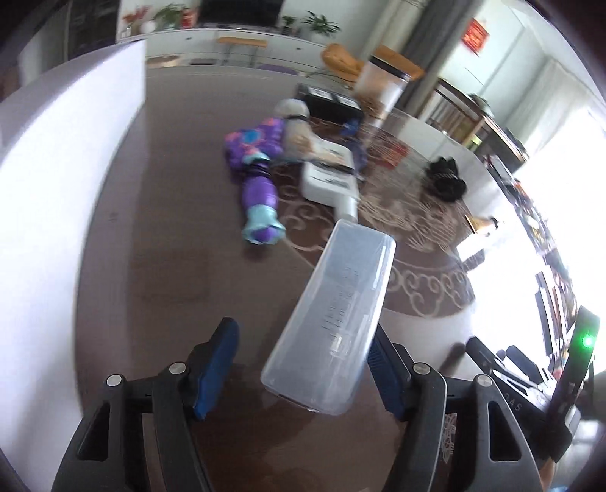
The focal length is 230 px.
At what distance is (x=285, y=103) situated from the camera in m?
0.229

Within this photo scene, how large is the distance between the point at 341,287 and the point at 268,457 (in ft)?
0.352

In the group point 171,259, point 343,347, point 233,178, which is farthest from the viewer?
point 233,178

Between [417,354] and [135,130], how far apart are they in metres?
0.363

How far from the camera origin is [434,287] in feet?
0.653

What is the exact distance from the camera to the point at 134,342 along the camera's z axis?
0.355 feet

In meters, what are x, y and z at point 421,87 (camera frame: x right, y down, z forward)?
(1.344, -1.905, 1.721)

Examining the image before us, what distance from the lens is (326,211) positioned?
20.1 centimetres

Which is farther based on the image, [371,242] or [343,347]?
[371,242]

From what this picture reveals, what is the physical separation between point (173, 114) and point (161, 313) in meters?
0.246

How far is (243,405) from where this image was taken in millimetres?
112

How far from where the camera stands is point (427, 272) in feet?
0.676

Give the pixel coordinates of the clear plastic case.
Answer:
(333, 322)

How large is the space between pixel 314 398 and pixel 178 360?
81 mm

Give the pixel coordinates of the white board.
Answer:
(57,162)

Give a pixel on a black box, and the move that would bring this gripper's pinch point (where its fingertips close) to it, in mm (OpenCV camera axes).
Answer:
[329,101], offset (47, -267, 146)

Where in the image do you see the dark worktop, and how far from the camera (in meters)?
(163,211), 0.154 meters

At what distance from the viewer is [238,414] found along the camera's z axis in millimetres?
108

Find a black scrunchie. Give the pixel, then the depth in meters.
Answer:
(442, 178), 0.287 meters

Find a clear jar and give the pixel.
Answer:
(381, 87)

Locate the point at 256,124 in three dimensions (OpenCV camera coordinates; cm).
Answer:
(-4.9, -16.7, 24.3)

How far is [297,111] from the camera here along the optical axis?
0.721ft

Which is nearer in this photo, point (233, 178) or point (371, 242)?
point (371, 242)
